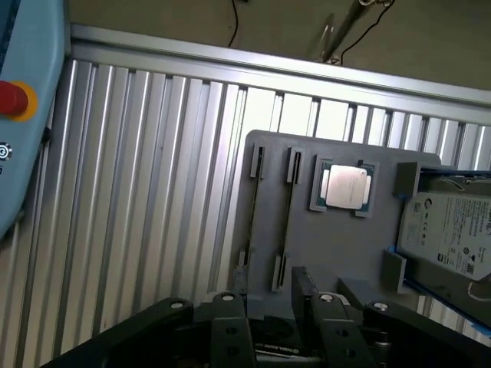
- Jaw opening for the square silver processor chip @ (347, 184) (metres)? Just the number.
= 0.039
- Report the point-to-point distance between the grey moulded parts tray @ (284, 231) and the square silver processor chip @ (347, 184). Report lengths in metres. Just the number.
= 0.080
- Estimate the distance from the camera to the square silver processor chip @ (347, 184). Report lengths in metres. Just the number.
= 0.304
